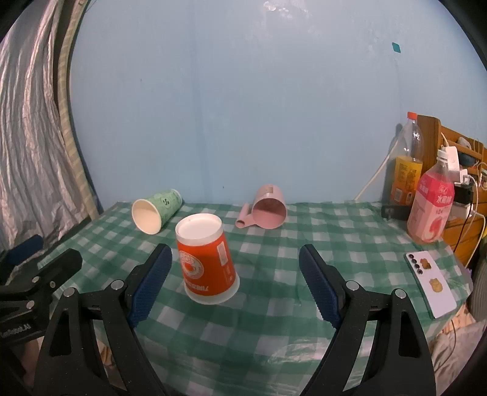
the orange paper cup at pixel <212, 281> width, estimated: 2.5 inches.
nearest to cam (the green paper cup at pixel <149, 216>|the green checked cloth): The green checked cloth.
